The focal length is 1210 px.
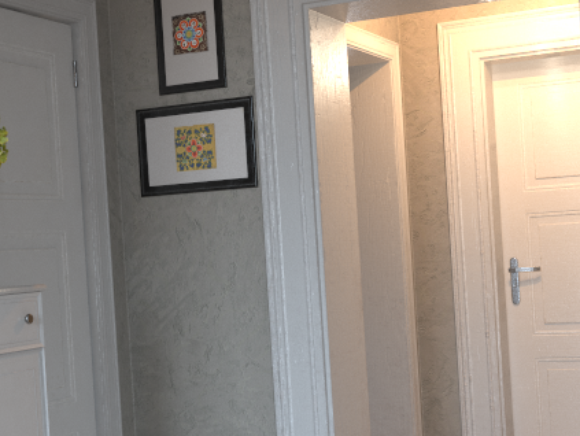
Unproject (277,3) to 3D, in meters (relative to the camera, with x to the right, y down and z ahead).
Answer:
(-0.05, -0.76, 4.34)

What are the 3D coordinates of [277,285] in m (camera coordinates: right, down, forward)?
(-0.05, 0.24, 4.34)

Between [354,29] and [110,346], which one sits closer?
[110,346]

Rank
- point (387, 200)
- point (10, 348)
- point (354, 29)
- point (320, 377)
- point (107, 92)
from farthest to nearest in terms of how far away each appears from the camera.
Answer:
point (387, 200) → point (354, 29) → point (107, 92) → point (320, 377) → point (10, 348)

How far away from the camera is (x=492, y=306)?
5884mm

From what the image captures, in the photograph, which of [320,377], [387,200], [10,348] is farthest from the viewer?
[387,200]

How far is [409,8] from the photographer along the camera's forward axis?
446 cm

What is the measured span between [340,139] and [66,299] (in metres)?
1.17

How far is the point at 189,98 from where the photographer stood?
14.8 feet

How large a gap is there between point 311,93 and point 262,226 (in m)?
0.51

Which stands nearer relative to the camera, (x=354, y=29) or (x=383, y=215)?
(x=354, y=29)

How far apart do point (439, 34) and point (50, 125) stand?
2.43 meters

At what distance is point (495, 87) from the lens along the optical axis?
6.05 metres

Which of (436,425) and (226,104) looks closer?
(226,104)

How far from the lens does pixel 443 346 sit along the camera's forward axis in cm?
598

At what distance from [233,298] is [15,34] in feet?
3.98

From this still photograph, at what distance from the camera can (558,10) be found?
5.76 metres

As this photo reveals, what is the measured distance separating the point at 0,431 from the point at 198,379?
4.48 ft

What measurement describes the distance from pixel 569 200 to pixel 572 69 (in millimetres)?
630

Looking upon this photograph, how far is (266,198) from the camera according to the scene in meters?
4.35

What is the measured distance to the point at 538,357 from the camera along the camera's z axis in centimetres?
597

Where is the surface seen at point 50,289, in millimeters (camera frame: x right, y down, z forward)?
(-823, 247, 4127)

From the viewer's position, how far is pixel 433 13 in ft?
19.7
